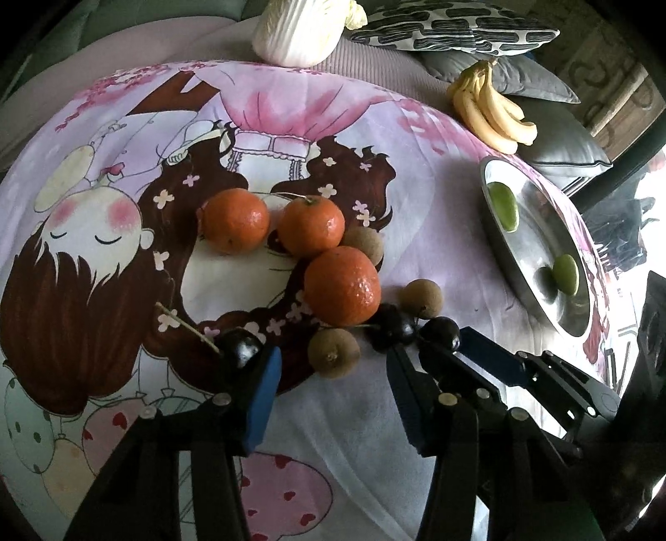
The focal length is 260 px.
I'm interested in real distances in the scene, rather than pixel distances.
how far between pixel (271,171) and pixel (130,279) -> About 11.9 cm.
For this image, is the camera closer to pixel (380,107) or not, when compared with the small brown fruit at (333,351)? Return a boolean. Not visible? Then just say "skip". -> False.
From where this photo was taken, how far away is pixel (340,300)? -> About 11.8 cm.
